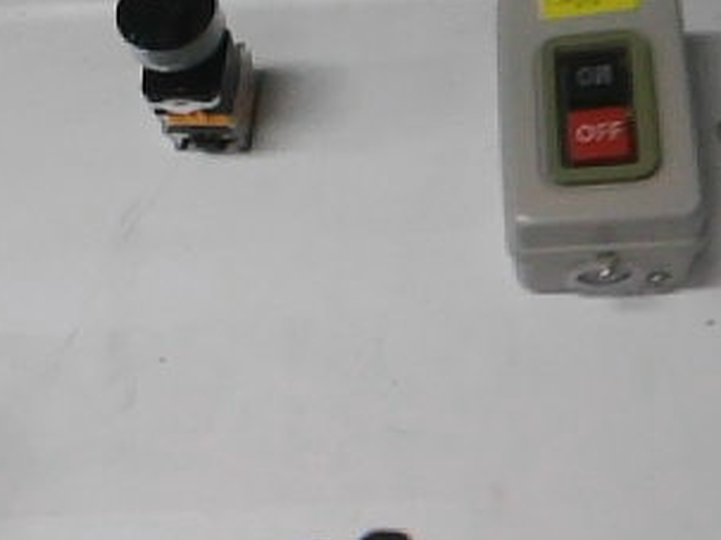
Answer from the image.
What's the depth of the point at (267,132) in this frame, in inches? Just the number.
17.2

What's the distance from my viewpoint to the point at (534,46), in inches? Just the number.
14.7

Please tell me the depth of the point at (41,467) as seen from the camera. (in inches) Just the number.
15.3

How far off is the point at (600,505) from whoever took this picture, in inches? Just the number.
13.9

